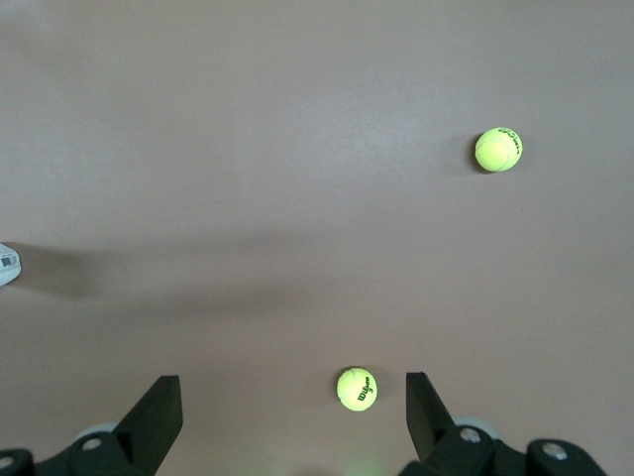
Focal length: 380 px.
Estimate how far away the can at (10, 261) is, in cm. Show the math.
Real span ≈ 5.7 cm
Opposite edges: (10, 248), (10, 282)
Span in the image = 282 - 248 = 34 px
Distance from the camera = focal length × real span / span in the image = 380 × 5.7 / 34 = 63.7 cm
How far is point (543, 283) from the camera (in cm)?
66.4
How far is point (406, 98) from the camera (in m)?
0.611
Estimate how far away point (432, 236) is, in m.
0.649
